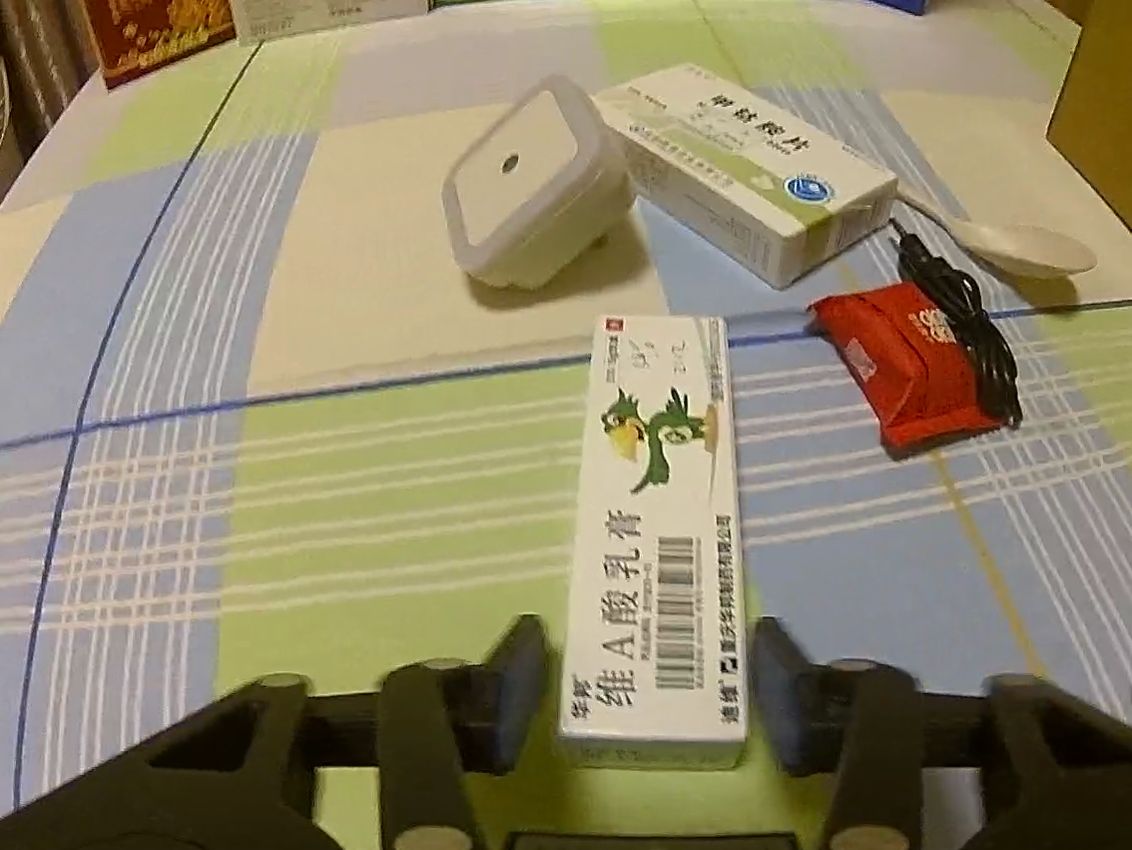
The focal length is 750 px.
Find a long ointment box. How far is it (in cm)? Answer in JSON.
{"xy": [656, 536], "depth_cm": 16.0}
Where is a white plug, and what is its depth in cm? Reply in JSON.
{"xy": [531, 185], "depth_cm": 22.2}
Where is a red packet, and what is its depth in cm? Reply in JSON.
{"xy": [917, 367], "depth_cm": 21.8}
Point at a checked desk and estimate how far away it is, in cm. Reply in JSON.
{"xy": [267, 474], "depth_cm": 20.4}
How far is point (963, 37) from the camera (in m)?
0.430
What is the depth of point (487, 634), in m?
0.181
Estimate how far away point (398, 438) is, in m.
0.215
